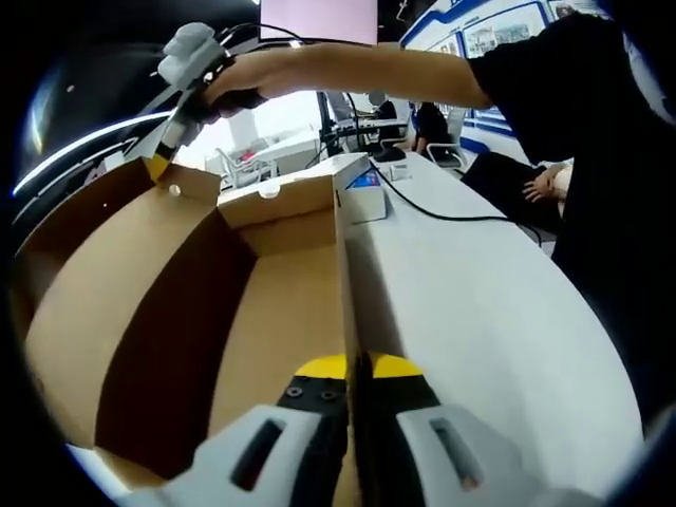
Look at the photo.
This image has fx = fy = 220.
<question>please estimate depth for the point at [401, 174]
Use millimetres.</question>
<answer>456 millimetres</answer>
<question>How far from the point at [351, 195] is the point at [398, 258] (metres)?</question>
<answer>0.113 metres</answer>
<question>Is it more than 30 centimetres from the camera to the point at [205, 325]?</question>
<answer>no</answer>
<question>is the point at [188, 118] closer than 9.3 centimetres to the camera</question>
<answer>no</answer>
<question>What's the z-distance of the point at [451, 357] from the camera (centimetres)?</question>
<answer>14.2 centimetres</answer>
